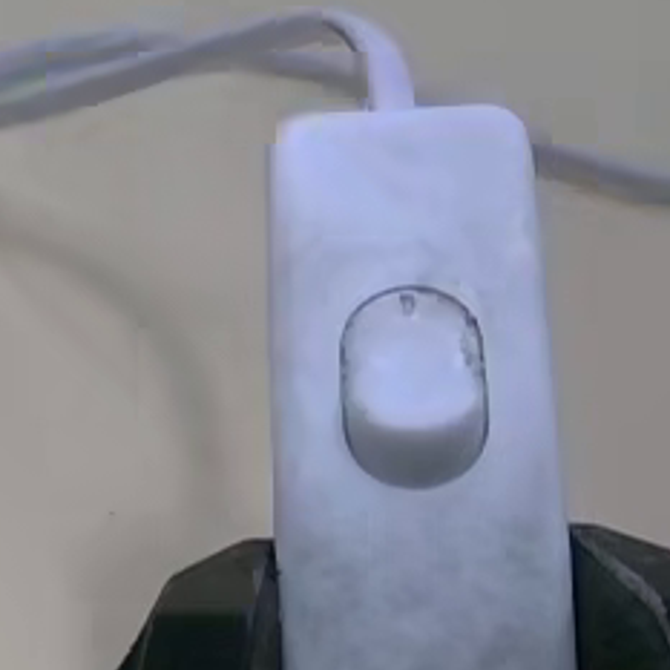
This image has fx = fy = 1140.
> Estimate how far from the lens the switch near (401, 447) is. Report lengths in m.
It's about 0.091m away.
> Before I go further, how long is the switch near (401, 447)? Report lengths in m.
My estimate is 0.017m.
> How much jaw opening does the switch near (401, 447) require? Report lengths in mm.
I'd put it at 12mm.
